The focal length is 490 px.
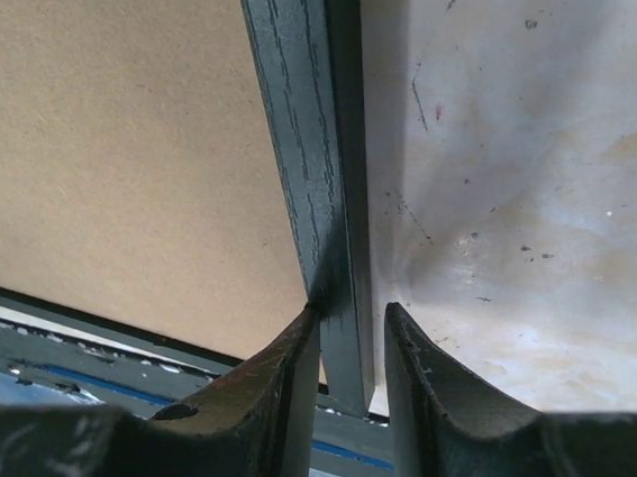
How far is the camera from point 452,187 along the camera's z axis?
0.356 ft

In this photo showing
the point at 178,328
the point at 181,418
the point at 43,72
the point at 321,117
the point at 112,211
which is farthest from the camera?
the point at 178,328

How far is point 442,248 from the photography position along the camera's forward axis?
126mm

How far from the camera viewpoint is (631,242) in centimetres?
10.1

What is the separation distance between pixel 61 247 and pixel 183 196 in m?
0.083

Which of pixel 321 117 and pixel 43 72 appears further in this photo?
pixel 43 72

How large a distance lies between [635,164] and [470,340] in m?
0.085

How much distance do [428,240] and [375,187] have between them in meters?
0.021

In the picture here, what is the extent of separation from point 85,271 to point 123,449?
18.6cm

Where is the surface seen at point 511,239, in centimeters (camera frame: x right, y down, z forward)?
(4.7, 0.0, 11.4)

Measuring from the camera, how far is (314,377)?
0.134 m

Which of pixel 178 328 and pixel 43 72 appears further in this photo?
pixel 178 328

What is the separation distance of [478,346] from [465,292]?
3.0 centimetres

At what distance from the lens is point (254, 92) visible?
0.104 meters

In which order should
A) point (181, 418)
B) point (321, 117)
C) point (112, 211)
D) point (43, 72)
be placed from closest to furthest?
point (181, 418) → point (321, 117) → point (43, 72) → point (112, 211)

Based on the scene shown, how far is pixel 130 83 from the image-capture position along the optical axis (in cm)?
11.4

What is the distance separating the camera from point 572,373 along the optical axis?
149 millimetres

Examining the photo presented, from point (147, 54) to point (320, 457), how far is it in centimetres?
28.1

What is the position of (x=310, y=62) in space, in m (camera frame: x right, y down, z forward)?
(-0.001, -0.031, 0.085)

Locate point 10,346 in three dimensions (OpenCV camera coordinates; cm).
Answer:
(-23.5, 8.3, 39.2)

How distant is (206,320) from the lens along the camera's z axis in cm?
19.9

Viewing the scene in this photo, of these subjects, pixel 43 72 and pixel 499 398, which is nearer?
pixel 499 398

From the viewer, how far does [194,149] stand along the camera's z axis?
4.84 inches
